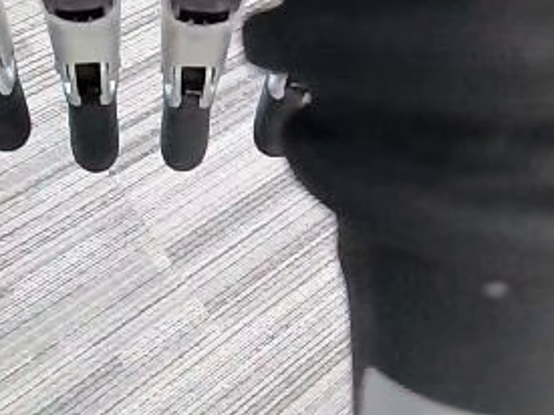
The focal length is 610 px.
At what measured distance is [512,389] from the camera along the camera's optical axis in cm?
6.6

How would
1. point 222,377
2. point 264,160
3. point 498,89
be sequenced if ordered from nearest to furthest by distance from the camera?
point 498,89, point 222,377, point 264,160

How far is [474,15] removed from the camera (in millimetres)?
54

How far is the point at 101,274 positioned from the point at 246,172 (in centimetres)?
20.4

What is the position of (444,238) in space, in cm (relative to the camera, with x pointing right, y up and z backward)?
(1.5, -0.3, -6.1)

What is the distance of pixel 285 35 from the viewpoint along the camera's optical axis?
0.210ft

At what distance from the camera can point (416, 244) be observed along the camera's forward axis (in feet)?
0.205

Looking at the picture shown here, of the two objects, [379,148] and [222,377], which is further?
[222,377]

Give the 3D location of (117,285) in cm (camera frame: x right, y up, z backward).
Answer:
(-15.1, -7.2, -56.2)

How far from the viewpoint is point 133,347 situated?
1.794 ft

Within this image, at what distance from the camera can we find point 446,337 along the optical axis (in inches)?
2.59

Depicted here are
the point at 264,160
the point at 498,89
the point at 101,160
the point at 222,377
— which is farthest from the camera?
the point at 264,160

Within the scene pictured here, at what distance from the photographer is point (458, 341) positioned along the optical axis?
0.066m

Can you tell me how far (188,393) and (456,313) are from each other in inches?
20.77

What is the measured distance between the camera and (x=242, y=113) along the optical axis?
2.309 feet

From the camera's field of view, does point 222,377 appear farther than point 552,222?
Yes

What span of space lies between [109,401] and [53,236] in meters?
0.164

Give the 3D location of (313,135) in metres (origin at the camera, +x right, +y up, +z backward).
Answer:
(0.003, 0.007, -0.068)

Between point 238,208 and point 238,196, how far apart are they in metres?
0.014

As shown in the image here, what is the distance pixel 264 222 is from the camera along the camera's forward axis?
0.667 m

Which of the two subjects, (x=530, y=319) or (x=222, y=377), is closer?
(x=530, y=319)

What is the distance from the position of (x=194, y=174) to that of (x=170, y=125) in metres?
0.457

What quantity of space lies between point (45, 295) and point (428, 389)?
0.513 metres
